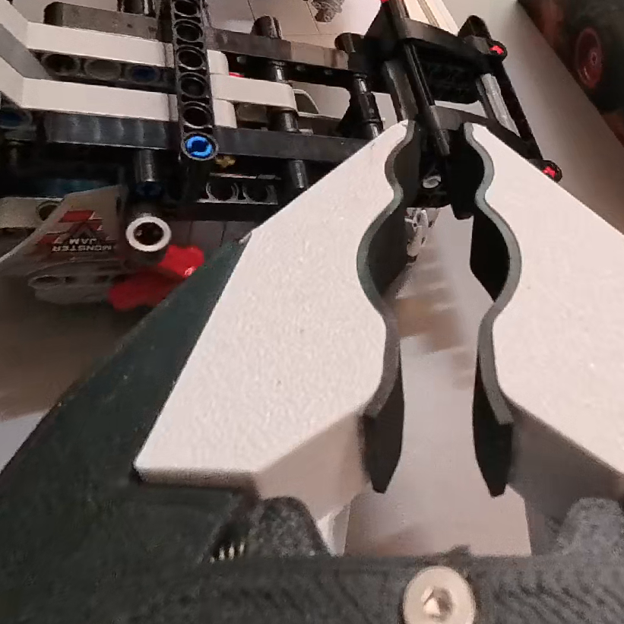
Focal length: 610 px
What's the distance to the point at 522,250 from the camera position (cm)? Answer in JSON.

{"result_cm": 8.8}

What is the Euclidean distance between the point at 522,250 and the point at 75,15 (cm)? Answer in JSON.

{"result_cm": 11.5}

What's the range from the camera to the point at 226,384 (cm)? Answer in JSON.

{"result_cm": 7.9}

